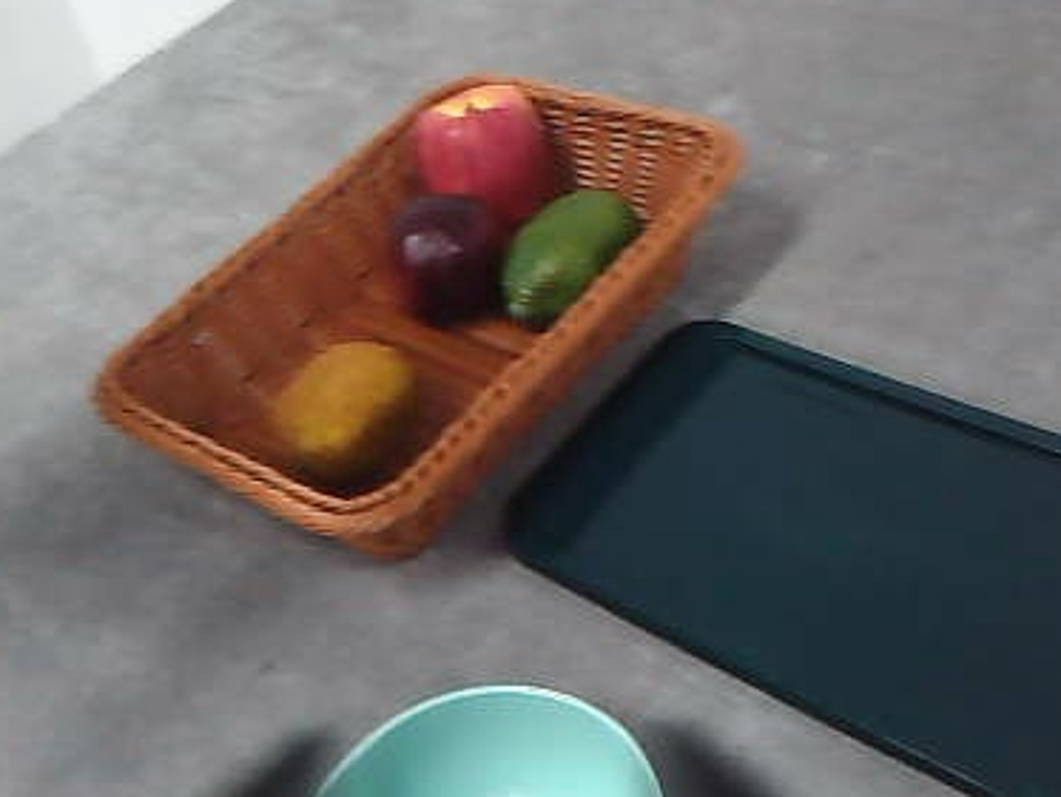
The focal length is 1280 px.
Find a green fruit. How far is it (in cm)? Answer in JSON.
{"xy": [570, 254], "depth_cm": 58.2}
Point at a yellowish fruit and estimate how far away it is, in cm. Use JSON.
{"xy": [342, 411], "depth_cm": 54.5}
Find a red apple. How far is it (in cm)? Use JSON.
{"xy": [484, 140], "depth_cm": 63.2}
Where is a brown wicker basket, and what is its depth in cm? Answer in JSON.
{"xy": [223, 365], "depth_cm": 62.2}
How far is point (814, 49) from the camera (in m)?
0.762
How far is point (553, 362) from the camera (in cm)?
53.6
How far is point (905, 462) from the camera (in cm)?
53.2
